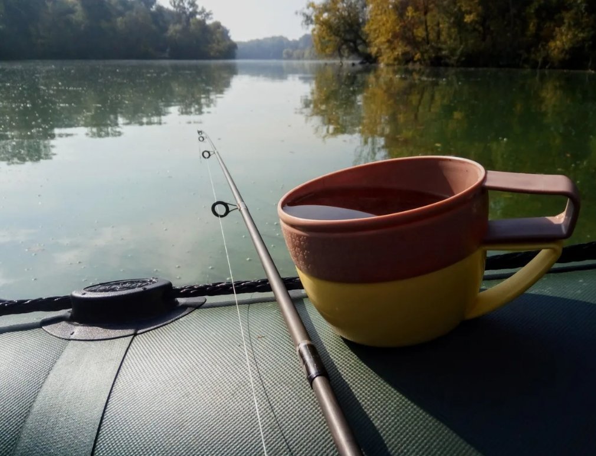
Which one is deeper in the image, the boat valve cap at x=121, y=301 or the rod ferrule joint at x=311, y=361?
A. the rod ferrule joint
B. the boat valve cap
B.
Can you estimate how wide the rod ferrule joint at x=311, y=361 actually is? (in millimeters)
8 mm
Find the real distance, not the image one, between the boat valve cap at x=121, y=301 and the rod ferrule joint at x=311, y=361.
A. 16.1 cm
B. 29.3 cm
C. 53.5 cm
A.
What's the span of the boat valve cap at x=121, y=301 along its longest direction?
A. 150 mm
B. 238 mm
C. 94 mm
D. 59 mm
D.
